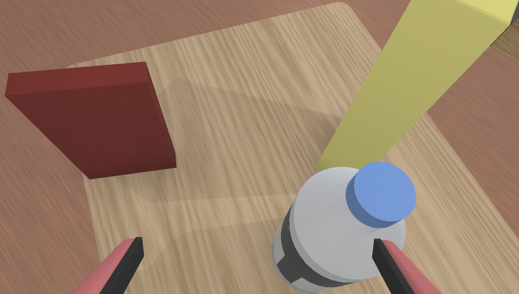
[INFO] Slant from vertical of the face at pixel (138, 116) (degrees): 0
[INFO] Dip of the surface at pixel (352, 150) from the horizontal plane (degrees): 90
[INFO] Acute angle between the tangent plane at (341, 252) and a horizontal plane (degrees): 58
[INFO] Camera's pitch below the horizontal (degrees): 63
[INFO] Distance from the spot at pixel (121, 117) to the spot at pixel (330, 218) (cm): 16
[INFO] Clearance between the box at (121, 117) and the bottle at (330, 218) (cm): 12
